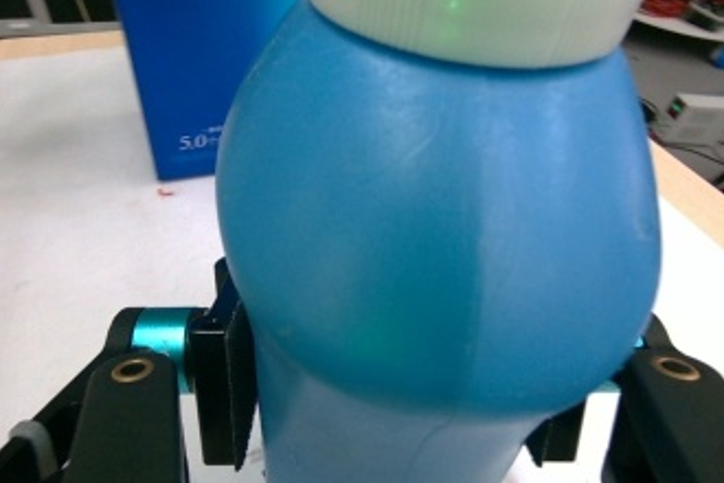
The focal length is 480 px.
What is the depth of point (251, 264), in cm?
6.1
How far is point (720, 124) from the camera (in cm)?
167.6
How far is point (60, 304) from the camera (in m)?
0.256
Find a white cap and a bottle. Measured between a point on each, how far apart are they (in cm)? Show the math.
White cap: at (492, 29), depth ≈ 4.6 cm
Bottle: at (437, 183), depth ≈ 5.0 cm
Gap across the image ≈ 1.5 cm
Depth gap = 5.0 − 4.6 = 0.4 cm
Straight-line distance = √(gap across the image² + depth gap²) = √(1.5² + 0.4²) = 1.6 cm
